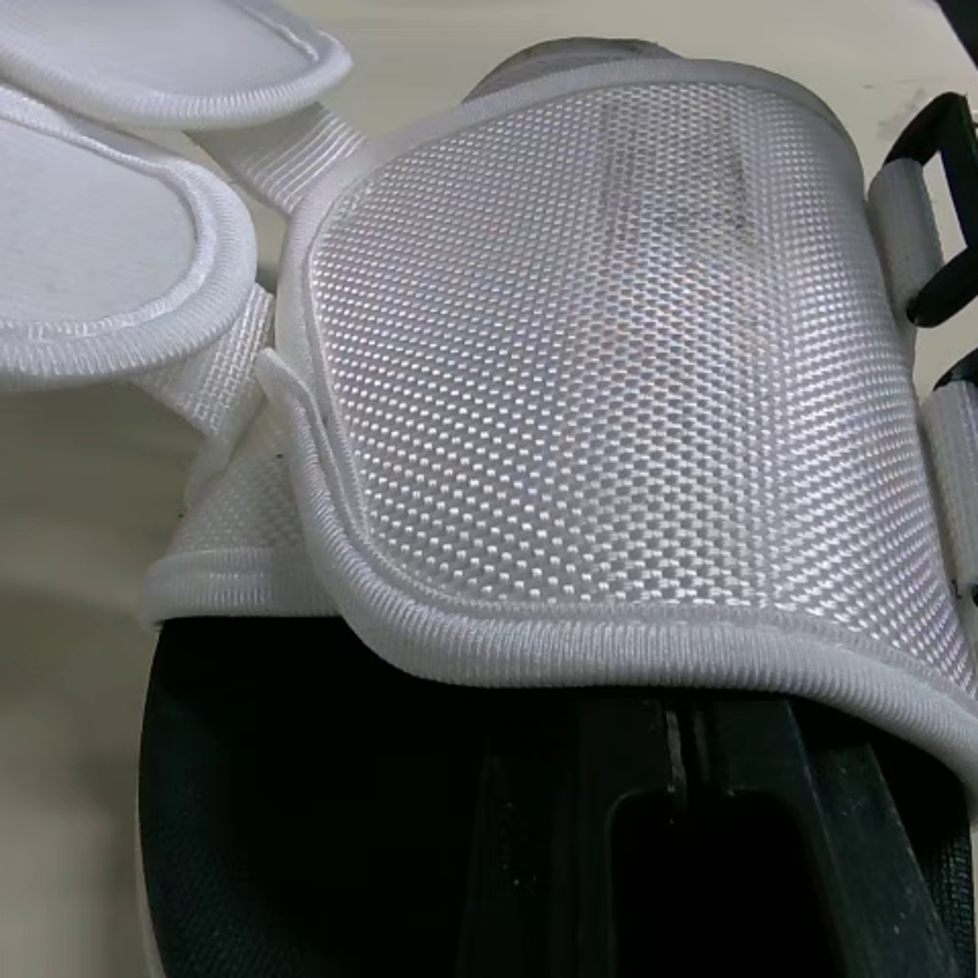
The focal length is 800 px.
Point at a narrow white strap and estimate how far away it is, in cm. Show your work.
Pixel: (278, 157)
Edges: (236, 178), (307, 108)
Size in the image = √((307 − 236)² + (178 − 108)²) = 100 px
Actual size ≈ 1.6 cm
Distance from the camera = focal length × actual size ÷ size in the image = 800 × 1.6 ÷ 100 = 12.8 cm
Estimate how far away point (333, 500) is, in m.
0.083
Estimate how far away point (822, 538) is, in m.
0.075
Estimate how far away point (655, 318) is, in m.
0.089
